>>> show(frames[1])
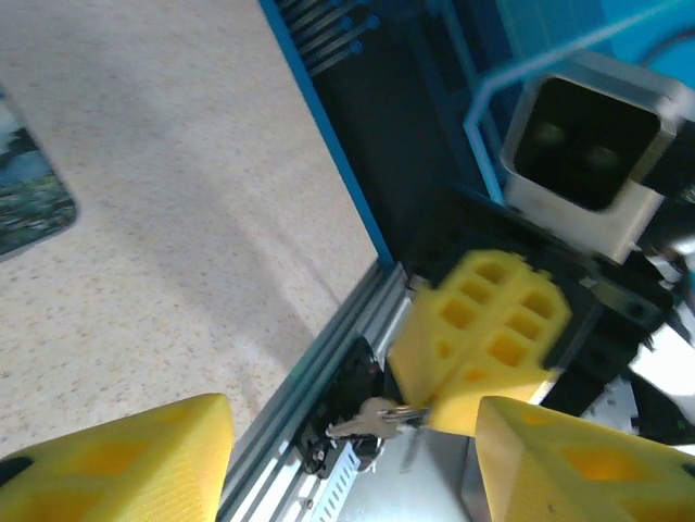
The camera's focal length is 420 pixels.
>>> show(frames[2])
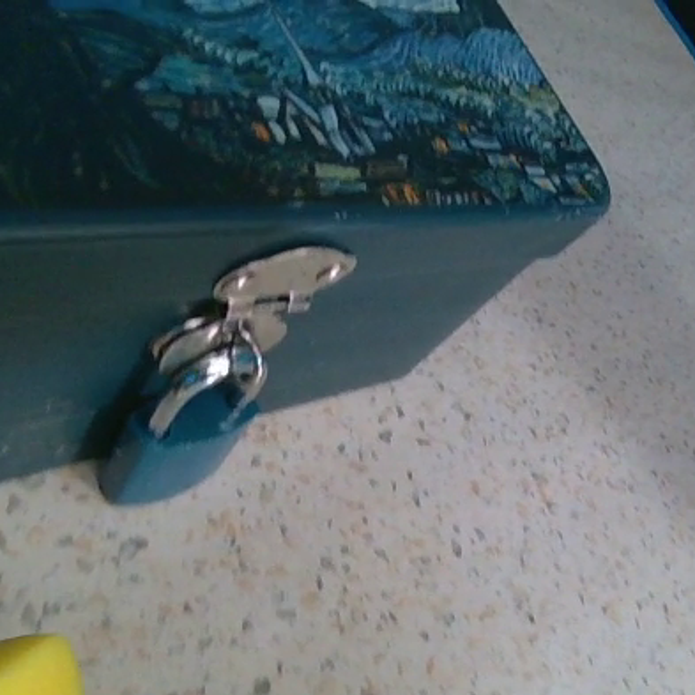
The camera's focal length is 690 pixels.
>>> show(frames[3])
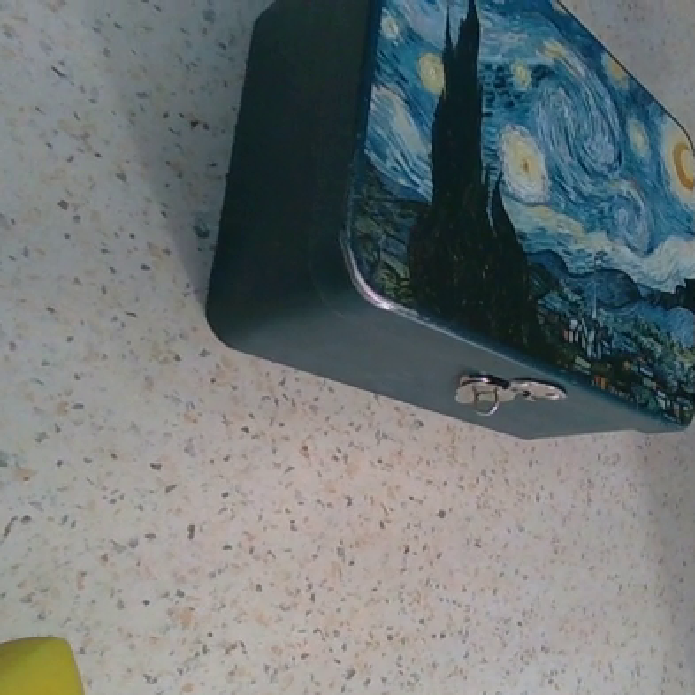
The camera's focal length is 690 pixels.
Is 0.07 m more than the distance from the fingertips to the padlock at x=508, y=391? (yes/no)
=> no
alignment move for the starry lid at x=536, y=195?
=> 0.034 m right, 0.040 m up
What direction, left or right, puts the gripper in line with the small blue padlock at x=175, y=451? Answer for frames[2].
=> left
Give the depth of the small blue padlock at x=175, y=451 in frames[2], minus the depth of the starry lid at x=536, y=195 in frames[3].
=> -0.087 m
